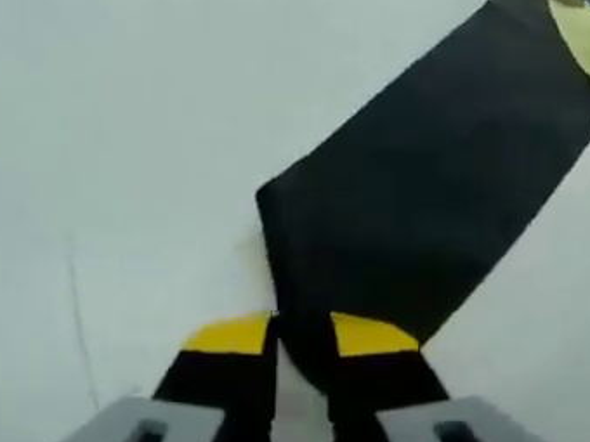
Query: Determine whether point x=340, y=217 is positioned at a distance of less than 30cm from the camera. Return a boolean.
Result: true
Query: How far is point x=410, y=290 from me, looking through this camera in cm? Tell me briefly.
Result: Looks like 14.2cm.
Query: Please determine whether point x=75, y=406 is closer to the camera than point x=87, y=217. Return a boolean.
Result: true
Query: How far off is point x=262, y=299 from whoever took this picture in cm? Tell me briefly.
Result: Maybe 14.0cm.
